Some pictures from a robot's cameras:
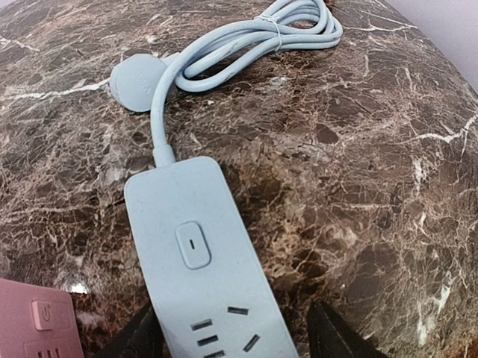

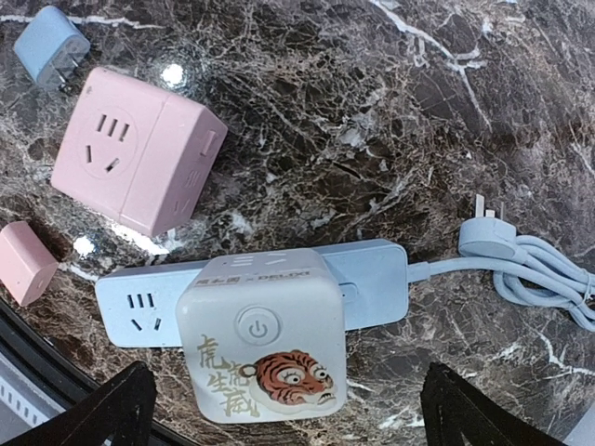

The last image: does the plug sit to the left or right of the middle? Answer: left
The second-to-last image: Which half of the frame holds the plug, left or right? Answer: left
